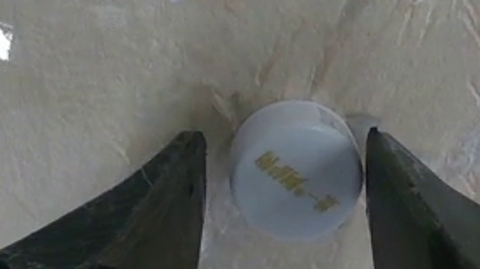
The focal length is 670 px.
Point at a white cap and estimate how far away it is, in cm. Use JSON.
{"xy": [297, 162], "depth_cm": 13.9}
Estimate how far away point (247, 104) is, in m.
0.152
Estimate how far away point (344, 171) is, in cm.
14.2
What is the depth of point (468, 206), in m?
0.099
